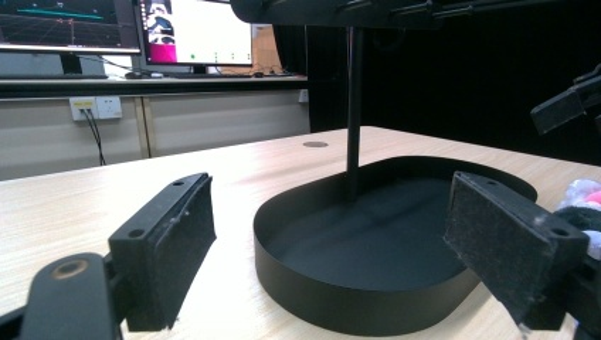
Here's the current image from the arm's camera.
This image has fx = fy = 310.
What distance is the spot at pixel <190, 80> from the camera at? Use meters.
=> 1.266 meters
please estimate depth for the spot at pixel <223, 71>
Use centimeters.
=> 184.8 centimeters
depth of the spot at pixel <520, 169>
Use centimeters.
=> 44.9 centimeters
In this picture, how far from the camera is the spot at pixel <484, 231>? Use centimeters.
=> 8.0 centimeters
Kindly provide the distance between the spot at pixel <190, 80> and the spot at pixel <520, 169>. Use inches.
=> 46.8 inches
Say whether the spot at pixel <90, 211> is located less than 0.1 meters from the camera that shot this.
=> no
